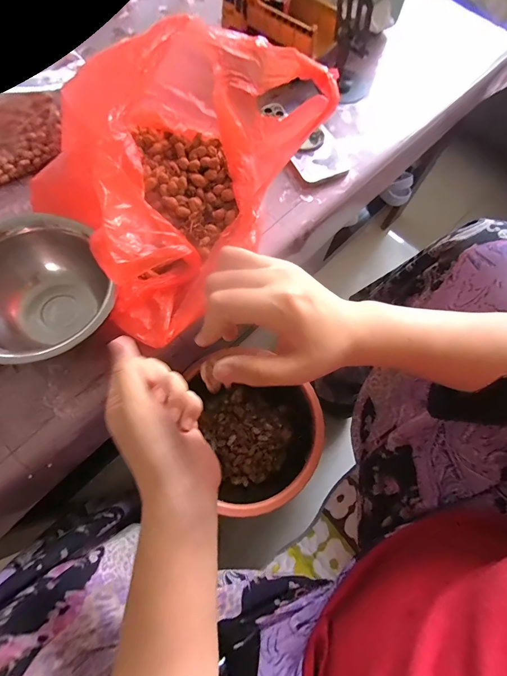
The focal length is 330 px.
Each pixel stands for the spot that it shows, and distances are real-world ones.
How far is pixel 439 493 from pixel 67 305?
0.478 m

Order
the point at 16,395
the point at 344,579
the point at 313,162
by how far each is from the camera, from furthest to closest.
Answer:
the point at 313,162 → the point at 16,395 → the point at 344,579

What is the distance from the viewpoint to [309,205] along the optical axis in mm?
461

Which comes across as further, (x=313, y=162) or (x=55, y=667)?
(x=313, y=162)

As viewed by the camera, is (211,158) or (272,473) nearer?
(211,158)

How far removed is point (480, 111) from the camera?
1022 mm

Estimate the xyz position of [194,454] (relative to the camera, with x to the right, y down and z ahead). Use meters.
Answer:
(-0.042, 0.083, 0.235)

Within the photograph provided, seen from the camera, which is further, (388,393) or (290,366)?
(388,393)

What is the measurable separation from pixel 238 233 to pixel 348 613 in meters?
0.393

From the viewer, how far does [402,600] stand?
0.280 metres

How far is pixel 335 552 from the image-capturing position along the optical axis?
46.5cm

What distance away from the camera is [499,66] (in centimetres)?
66.0

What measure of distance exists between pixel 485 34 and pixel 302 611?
1017mm

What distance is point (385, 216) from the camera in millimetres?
992

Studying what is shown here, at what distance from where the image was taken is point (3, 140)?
44.8cm

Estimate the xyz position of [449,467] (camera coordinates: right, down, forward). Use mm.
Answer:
(205, 135, 345)

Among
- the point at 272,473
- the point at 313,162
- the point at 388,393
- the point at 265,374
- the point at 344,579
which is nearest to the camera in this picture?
the point at 265,374

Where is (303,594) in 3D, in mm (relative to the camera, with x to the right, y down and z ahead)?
(56, 283, 364)

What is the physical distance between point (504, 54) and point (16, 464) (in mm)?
1056

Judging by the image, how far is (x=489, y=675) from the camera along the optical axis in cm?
17.4

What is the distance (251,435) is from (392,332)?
0.479m

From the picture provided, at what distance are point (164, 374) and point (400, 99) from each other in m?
0.944

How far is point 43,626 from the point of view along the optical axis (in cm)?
25.3
